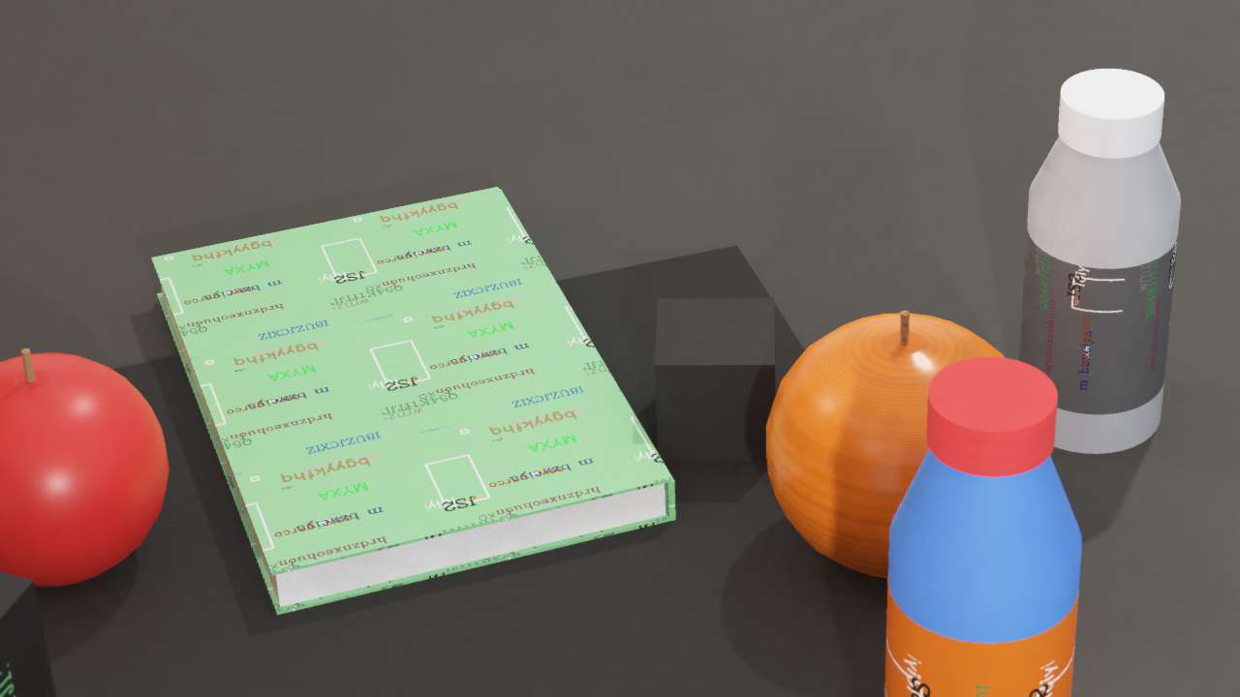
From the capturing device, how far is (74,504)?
79.6 cm

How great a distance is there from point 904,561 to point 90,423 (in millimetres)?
253

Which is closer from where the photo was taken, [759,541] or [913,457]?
[913,457]

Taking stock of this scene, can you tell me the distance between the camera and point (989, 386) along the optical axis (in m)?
0.661

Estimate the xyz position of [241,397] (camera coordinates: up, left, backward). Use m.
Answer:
(-0.015, 0.118, -0.881)

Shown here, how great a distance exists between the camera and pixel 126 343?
3.084ft

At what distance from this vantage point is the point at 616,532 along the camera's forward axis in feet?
2.769

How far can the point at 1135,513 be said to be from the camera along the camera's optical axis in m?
0.847

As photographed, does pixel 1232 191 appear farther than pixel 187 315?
Yes

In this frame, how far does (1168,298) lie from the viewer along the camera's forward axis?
2.799ft

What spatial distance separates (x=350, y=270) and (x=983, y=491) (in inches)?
13.25

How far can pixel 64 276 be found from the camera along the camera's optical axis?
38.39 inches

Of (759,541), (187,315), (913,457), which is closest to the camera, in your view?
(913,457)

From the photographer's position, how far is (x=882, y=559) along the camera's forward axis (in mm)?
794

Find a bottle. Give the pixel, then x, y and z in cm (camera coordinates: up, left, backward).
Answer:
[984,544], at (-4.6, -8.5, -66.0)

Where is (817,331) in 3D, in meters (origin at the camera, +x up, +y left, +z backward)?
(0.006, -0.065, -0.932)

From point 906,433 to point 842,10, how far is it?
1.222 feet

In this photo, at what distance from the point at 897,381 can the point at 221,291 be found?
0.843 ft
